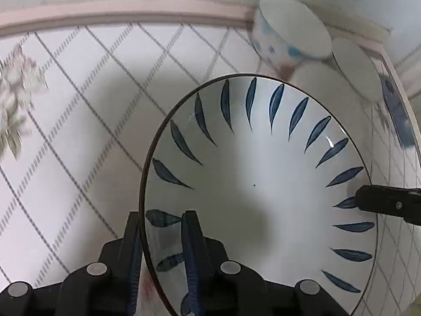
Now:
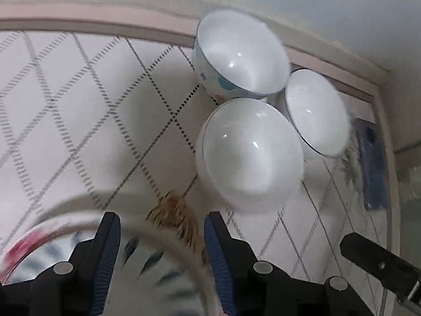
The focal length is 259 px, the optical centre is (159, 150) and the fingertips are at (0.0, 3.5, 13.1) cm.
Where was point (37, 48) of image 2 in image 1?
[106, 40]
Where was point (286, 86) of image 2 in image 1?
[332, 51]
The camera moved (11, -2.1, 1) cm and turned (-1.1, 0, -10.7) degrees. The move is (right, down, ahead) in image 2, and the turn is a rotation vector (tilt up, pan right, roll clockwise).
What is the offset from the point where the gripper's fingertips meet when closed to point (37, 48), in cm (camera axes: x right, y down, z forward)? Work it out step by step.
Same point in image 1: (106, 40)
Lens distortion: too large to triangulate
Depth: about 27.1 cm
Right of the camera: about -14.7 cm
Down from the camera: about -12.3 cm
Offset = (right, down, depth) - fingertips = (-14.7, -12.3, 27.1) - (0.0, 3.5, 13.1) = (-14.7, -15.8, 14.0) cm
If I closed now, would that point be between the fingertips? no
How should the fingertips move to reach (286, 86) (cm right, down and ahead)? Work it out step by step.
Same point in image 1: (332, 51)
Lens distortion: too large to triangulate
Depth: about 25.0 cm
Right of the camera: about 13.7 cm
Down from the camera: about -6.9 cm
Offset = (right, down, depth) - fingertips = (13.7, -6.9, 25.0) - (0.0, 3.5, 13.1) = (13.7, -10.4, 11.9) cm
If I closed now, would that point be between the fingertips? no
